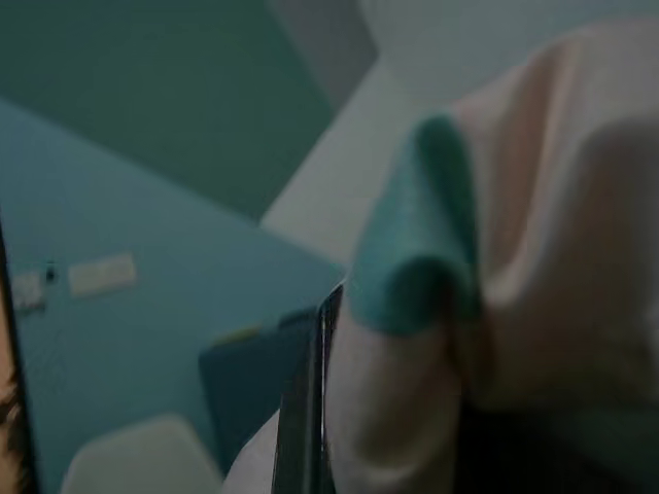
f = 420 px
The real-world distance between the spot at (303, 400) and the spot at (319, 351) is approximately 9 millimetres.
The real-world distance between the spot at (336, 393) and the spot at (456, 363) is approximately 19 millimetres.
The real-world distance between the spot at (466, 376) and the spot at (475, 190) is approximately 28 millimetres.
